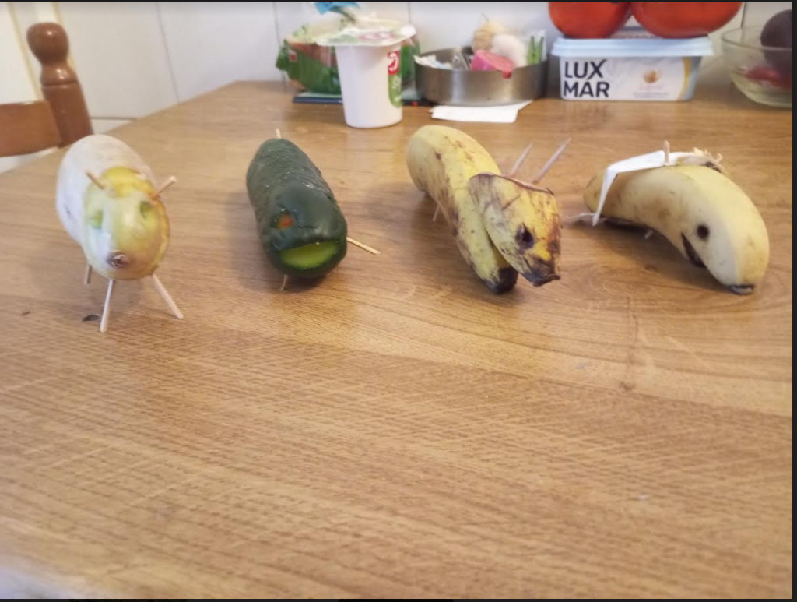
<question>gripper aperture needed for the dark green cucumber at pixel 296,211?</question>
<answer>5.1 cm</answer>
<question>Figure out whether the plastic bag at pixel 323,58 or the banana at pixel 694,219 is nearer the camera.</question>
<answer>The banana</answer>
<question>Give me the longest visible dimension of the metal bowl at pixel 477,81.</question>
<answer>12.6 cm</answer>
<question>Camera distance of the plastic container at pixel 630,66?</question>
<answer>85.1 cm</answer>
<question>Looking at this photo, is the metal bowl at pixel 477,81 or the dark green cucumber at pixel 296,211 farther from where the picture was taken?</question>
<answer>The metal bowl</answer>
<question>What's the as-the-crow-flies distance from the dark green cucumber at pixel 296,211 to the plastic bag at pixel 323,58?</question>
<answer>43.1 cm</answer>
